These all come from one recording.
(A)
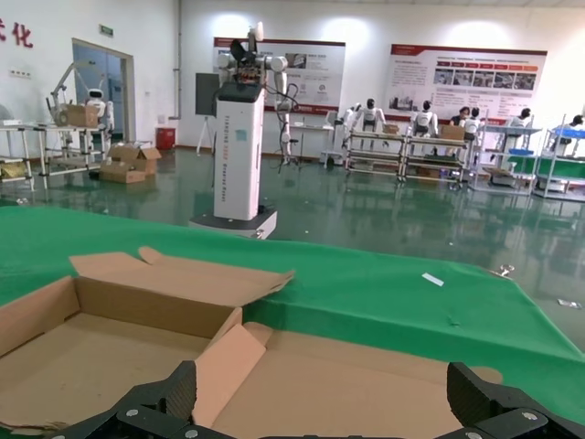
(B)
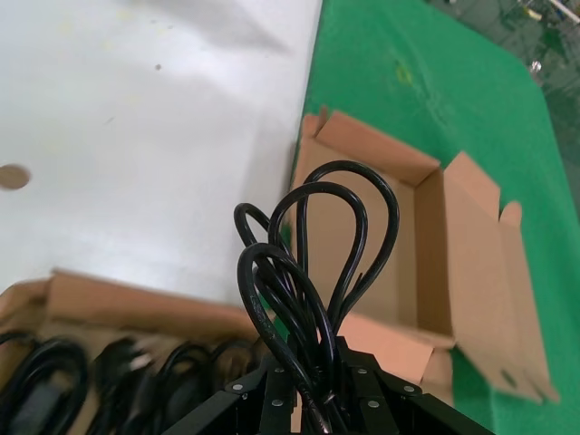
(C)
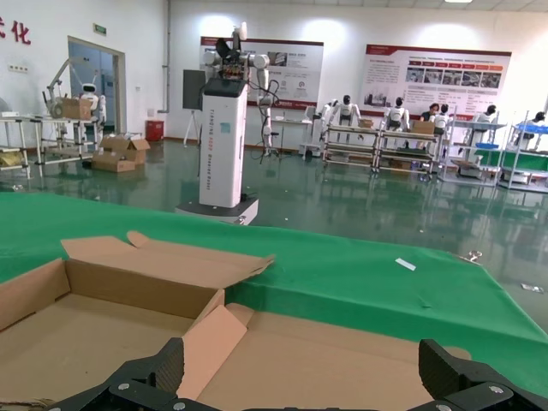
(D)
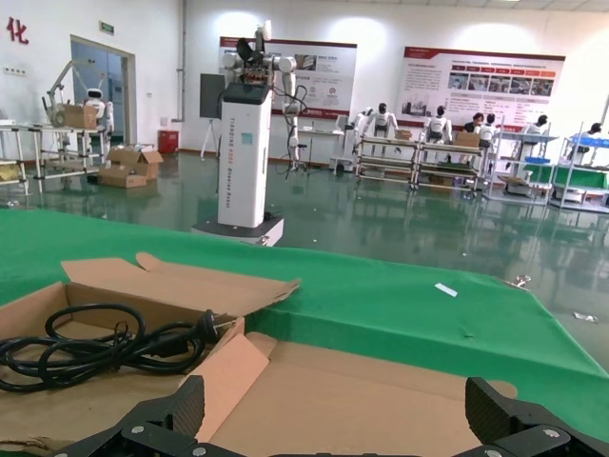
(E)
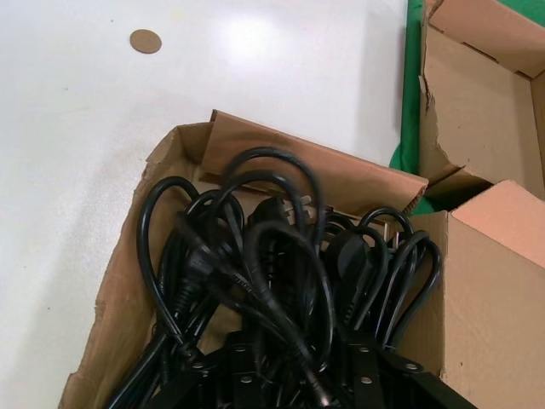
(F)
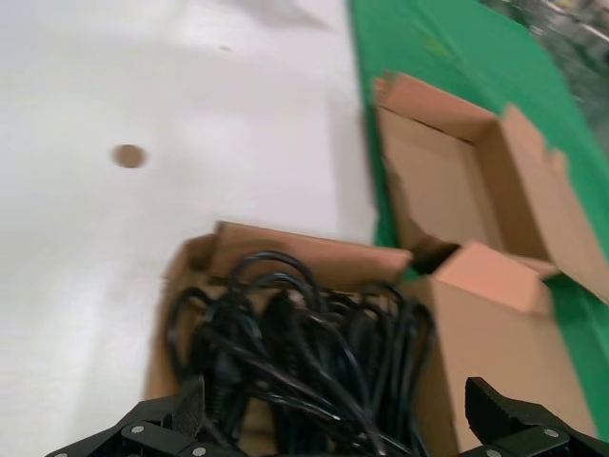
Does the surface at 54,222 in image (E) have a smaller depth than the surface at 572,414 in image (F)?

Yes.

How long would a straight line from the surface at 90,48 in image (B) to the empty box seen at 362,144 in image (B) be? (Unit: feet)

1.1 ft.

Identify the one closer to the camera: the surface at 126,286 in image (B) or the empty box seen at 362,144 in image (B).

The surface at 126,286 in image (B).

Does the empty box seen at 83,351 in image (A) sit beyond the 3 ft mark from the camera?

No.

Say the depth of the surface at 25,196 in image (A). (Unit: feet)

12.4 ft.

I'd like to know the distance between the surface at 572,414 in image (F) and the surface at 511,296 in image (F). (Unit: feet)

0.4 ft.

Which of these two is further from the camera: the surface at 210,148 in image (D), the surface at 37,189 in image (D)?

The surface at 210,148 in image (D).

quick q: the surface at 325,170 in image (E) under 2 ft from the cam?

Yes.

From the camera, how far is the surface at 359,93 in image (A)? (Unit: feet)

20.7 ft.

